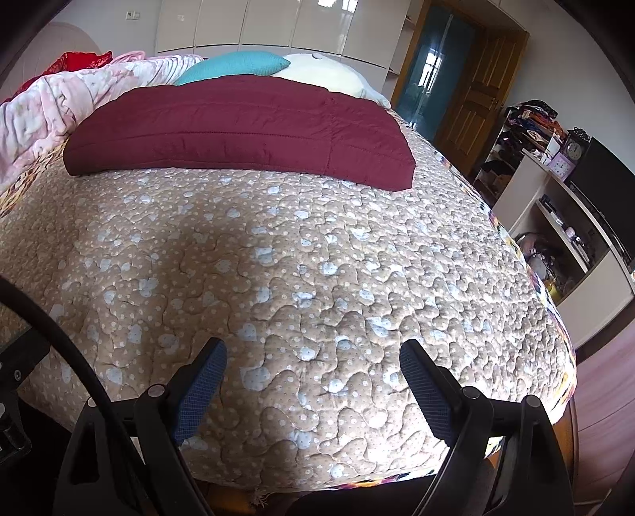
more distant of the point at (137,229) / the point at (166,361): The point at (137,229)
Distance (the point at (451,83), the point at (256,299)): 3.618 m
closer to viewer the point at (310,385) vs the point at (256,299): The point at (310,385)
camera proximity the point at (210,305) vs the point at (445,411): The point at (445,411)
